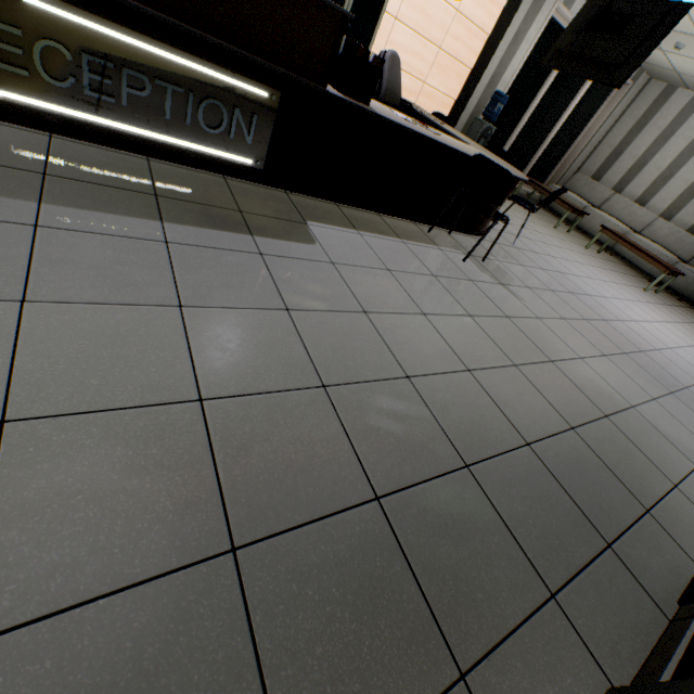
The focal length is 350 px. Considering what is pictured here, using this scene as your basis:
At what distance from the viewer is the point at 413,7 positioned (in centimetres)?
528

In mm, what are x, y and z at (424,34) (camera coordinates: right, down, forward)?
(1252, -5054, 5605)

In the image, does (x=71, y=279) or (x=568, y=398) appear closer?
(x=71, y=279)

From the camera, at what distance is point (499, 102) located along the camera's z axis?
6609mm

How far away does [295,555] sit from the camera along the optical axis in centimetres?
99

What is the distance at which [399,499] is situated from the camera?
4.11 feet

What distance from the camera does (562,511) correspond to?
1.54 metres

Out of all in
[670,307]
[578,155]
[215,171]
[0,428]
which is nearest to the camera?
[0,428]

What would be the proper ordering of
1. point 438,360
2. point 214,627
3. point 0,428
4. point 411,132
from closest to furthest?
1. point 214,627
2. point 0,428
3. point 438,360
4. point 411,132

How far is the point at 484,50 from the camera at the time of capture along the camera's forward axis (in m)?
6.15

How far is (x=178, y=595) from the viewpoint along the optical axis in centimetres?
82

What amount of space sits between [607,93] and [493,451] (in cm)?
1088

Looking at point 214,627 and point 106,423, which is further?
point 106,423

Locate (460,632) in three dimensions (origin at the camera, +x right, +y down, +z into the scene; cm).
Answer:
(33, 84, 102)

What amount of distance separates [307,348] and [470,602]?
1117mm

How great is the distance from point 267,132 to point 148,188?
98cm

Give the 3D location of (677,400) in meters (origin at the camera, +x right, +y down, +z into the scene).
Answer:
(2.97, 0.48, 3.12)

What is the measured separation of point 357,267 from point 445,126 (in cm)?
409

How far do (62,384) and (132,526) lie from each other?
51 centimetres

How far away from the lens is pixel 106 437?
101 centimetres

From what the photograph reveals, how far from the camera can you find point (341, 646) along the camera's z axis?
879mm

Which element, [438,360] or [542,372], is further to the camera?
[542,372]

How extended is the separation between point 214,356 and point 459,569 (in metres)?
1.16
